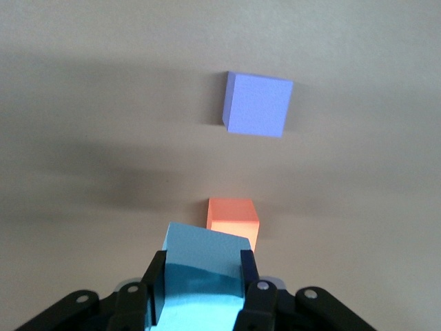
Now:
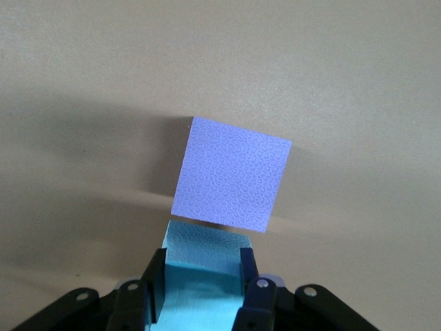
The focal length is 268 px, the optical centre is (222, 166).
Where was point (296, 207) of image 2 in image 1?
[302, 122]
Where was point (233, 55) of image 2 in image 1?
[253, 25]
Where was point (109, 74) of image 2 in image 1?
[175, 50]
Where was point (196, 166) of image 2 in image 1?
[243, 102]
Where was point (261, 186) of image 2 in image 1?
[279, 109]
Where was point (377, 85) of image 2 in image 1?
[353, 31]
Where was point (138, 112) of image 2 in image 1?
[196, 73]
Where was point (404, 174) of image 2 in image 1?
[374, 91]
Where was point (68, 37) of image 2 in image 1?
[147, 29]
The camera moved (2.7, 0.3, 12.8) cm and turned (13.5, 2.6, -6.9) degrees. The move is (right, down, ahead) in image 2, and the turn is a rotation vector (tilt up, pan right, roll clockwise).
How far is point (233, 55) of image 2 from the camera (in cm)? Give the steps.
Match in image 1: (253, 25)
Lens distortion: small
Without the rotation = (253, 25) rotated by (-13.5, -2.6, 6.9) degrees = (250, 102)
Parallax in y = 102 - 55 = 47 px
Pixels from centre = 102 - 166 = -64 px
Depth = (focal length * move down - pixels from centre * move ahead) / parallax = (268 * 0.3 - (-64) * 12.8) / 47 = (80.4 - (-819.2)) / 47 = 899.6 / 47 = 19.1 cm
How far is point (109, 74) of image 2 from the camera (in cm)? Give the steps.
Match in image 1: (175, 50)
Lens distortion: small
Without the rotation = (175, 50) rotated by (-13.5, -2.6, 6.9) degrees = (176, 113)
Parallax in x = 176 - 109 = 67 px
Pixels from centre = 176 - 222 = -46 px
Depth = (focal length * move right - pixels from centre * move ahead) / parallax = (268 * 2.7 - (-46) * 12.8) / 67 = (723.6 - (-588.8)) / 67 = 1312.4 / 67 = 19.6 cm
